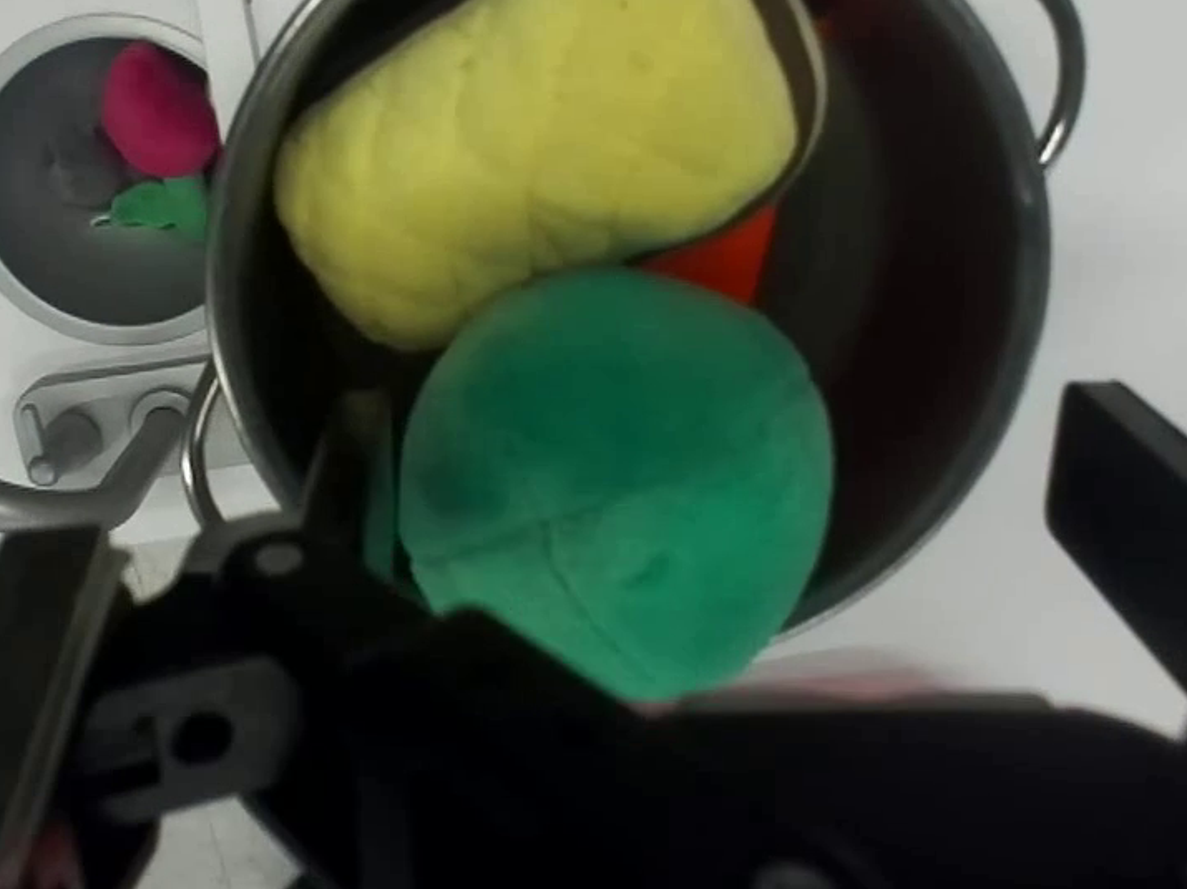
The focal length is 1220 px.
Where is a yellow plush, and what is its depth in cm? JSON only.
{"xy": [543, 121], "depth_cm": 16.8}
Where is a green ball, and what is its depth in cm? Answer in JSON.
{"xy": [618, 470], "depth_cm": 15.0}
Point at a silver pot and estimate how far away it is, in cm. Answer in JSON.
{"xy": [948, 254], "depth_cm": 19.8}
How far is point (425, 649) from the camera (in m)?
0.094
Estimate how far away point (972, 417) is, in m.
0.184
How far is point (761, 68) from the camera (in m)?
0.163
